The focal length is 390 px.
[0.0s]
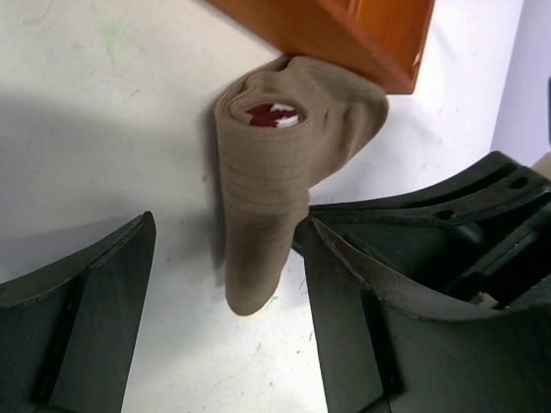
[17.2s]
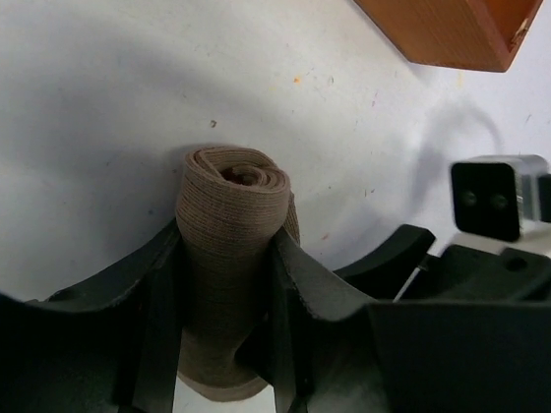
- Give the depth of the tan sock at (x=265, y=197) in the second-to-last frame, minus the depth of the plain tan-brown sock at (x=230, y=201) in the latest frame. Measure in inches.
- 2.1 inches
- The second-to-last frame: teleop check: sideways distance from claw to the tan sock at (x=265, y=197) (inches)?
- 0.6 inches to the right
